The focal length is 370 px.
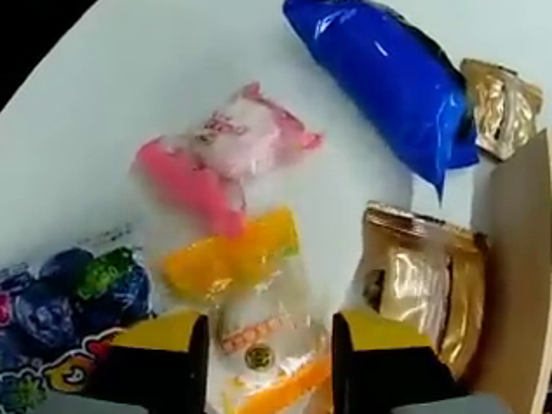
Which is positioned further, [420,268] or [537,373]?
[420,268]

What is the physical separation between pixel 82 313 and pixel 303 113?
0.130 m

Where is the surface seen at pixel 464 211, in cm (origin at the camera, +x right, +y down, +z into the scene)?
(9.2, 0.5, 16.4)

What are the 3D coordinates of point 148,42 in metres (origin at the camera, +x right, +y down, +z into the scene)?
(-0.070, -0.088, 0.176)

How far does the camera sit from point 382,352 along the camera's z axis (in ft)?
0.292

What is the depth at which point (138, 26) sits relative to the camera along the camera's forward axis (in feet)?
0.590

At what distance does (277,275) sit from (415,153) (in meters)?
0.076

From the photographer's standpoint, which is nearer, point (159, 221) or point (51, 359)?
point (51, 359)

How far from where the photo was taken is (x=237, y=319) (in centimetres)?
11.8

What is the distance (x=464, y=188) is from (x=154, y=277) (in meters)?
0.149

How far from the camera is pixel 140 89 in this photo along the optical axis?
0.165 meters

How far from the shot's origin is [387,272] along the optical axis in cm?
13.7

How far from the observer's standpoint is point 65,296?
11.0 cm

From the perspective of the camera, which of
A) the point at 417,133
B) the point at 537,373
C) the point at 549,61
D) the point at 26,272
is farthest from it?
the point at 549,61

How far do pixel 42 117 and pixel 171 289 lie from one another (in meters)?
0.108

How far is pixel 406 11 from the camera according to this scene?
8.48 inches

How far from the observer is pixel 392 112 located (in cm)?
14.5

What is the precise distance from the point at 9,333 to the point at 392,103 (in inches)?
6.92

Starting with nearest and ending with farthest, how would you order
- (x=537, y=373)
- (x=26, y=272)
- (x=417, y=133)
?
(x=537, y=373), (x=26, y=272), (x=417, y=133)

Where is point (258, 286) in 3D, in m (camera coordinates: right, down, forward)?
(-0.006, 0.027, 0.123)

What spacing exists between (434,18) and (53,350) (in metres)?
0.287

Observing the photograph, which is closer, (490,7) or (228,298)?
(228,298)

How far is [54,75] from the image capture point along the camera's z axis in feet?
0.529
